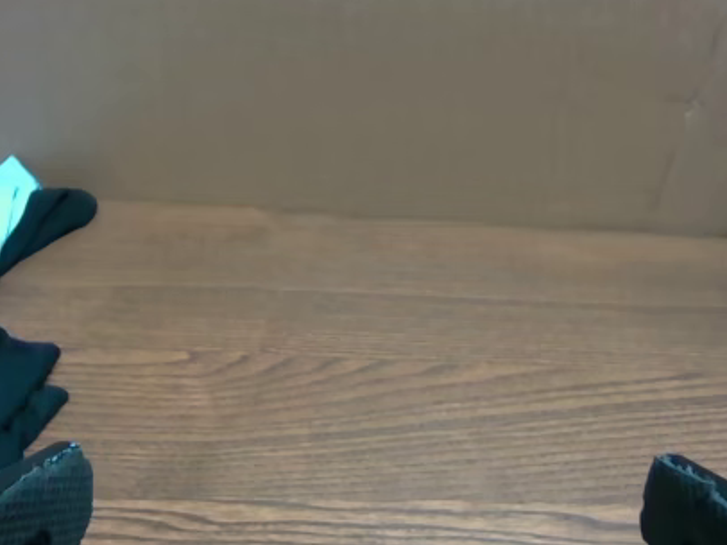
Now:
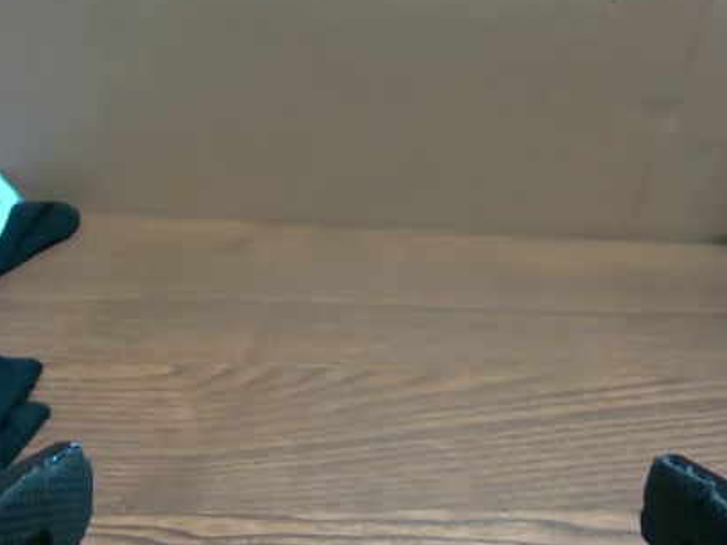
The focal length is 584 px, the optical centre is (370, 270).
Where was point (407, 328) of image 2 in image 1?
[422, 319]
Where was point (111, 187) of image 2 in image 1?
[128, 174]
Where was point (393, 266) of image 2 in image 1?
[408, 256]
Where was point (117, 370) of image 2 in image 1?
[134, 356]
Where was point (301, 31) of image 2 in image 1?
[319, 18]
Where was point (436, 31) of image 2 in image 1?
[455, 19]
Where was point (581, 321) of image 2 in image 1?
[598, 314]
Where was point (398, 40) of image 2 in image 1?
[417, 28]
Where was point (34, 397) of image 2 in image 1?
[53, 381]
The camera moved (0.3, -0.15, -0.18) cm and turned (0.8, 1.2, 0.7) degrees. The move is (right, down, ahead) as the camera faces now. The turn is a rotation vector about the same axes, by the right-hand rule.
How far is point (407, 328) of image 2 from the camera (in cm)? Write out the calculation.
Match in image 1: (422, 319)
Lens distortion: small
With the camera's turn undone = (422, 319) rotated by (-0.8, -1.2, -0.7) degrees = (410, 327)
Disparity in x = 410 - 407 = 3 px, too small to triangulate
Depth by eye ≈ 45.9 cm
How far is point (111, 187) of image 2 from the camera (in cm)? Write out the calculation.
Match in image 1: (128, 174)
Lens distortion: small
With the camera's turn undone = (128, 174) rotated by (-0.8, -1.2, -0.7) degrees = (113, 185)
Disparity in x = 113 - 111 = 2 px, too small to triangulate
Depth by eye ≈ 59.1 cm
